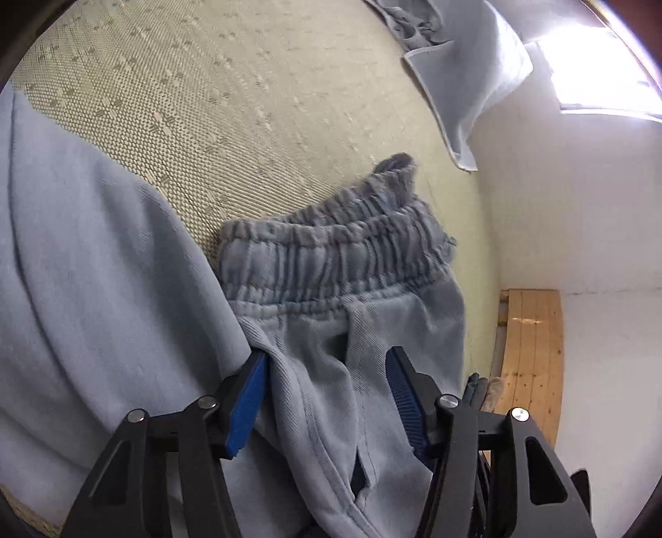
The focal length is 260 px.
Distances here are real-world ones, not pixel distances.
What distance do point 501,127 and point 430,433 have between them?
1.306 metres

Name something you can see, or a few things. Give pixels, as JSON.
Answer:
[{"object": "pale blue trousers", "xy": [351, 339]}, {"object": "elastic waistband", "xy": [331, 248]}, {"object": "woven bed mat", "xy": [207, 124]}]

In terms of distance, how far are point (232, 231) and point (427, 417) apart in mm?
120

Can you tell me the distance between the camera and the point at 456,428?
0.059m

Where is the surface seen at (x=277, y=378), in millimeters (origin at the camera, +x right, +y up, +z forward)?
(-23, -43, 110)

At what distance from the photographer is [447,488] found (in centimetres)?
4.0

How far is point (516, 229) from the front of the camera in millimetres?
1089

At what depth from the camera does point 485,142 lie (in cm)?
89.7

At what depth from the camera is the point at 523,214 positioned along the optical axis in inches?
40.06

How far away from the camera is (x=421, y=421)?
0.071 meters

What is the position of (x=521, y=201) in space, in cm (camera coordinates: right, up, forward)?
(99.5, 41.8, 98.3)

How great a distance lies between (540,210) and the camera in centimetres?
94.0

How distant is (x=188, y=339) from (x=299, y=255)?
0.074 meters

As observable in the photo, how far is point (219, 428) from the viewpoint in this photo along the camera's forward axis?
0.065m
